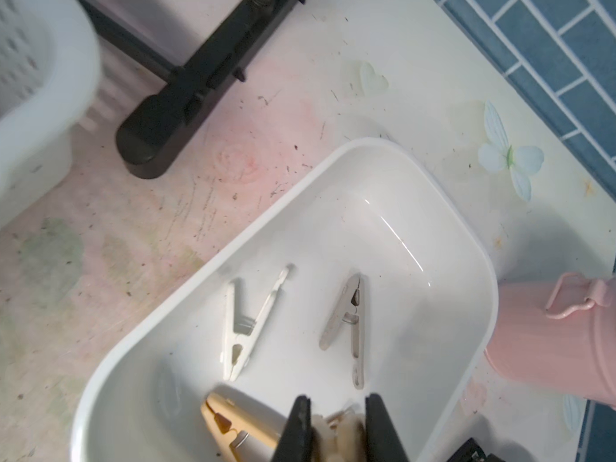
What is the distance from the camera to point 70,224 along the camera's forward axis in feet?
0.66

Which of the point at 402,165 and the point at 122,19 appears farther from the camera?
the point at 122,19

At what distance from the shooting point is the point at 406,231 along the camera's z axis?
25.1 centimetres

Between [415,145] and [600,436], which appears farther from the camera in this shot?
[600,436]

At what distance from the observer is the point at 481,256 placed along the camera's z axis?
0.21 m

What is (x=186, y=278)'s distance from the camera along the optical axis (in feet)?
0.70

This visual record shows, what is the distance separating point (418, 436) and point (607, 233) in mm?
424

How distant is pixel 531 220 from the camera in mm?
338

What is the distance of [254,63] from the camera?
262 mm

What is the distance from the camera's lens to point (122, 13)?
0.24m

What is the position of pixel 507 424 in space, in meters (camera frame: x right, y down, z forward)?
(0.193, 0.175, 0.270)

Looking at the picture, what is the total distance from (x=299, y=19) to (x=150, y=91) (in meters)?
0.15

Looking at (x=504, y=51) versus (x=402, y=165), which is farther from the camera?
(x=504, y=51)

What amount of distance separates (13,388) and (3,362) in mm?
14

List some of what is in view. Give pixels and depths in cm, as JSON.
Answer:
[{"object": "tan clothespin", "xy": [339, 449], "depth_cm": 7.8}, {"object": "white clothespin", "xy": [244, 338], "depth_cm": 20.5}, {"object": "white tray", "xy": [362, 168], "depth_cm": 22.8}]

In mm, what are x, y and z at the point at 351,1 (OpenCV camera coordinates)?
(46, -220, 310)

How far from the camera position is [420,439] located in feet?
0.58

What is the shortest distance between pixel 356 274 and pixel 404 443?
0.11 metres
